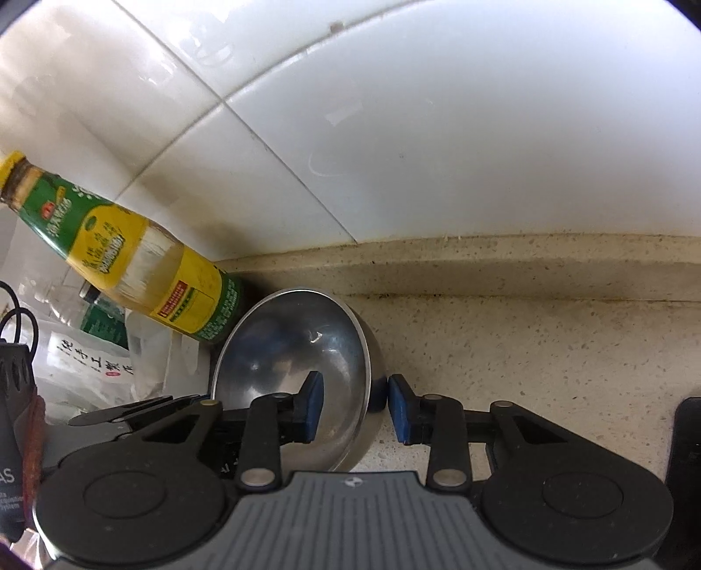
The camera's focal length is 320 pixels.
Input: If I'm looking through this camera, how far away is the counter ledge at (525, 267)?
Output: approximately 16cm
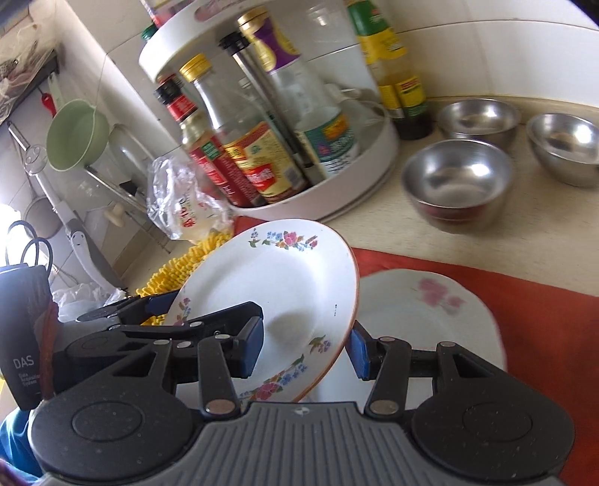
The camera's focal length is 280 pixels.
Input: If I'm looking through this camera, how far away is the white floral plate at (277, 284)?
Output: approximately 18cm
